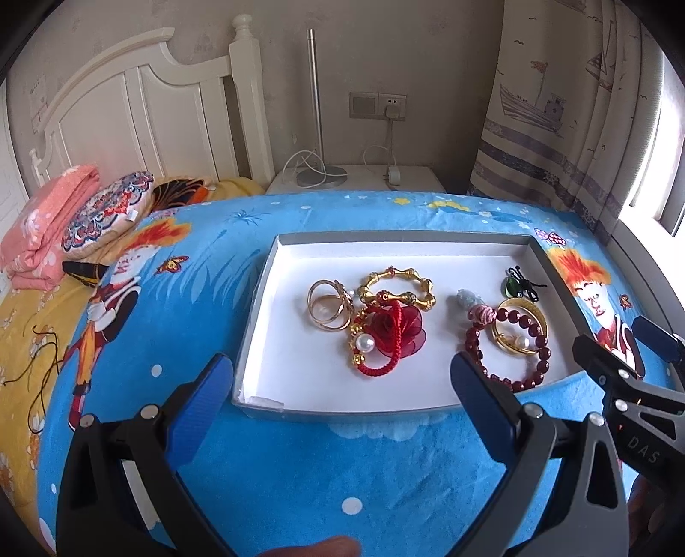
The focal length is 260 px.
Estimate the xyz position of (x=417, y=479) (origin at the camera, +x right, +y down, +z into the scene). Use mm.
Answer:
(49, 128, 131)

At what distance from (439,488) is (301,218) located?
1.030 feet

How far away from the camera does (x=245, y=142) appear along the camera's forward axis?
71.5 cm

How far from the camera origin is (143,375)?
182 mm

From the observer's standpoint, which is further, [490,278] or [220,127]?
[220,127]

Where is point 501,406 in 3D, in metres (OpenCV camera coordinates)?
(0.052, 0.040, 0.067)

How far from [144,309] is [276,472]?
0.733 ft

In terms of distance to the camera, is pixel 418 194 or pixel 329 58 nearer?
pixel 418 194

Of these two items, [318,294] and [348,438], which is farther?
[318,294]

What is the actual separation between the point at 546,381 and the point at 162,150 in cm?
114.8

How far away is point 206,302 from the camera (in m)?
0.242

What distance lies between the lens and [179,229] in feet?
1.066

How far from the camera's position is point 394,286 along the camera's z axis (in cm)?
24.5

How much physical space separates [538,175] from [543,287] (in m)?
0.434

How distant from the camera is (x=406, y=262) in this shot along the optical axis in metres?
0.265

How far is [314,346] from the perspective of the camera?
204mm

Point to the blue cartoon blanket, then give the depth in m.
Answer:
(342, 454), 0.148 m

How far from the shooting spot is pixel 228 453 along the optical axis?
0.477 ft
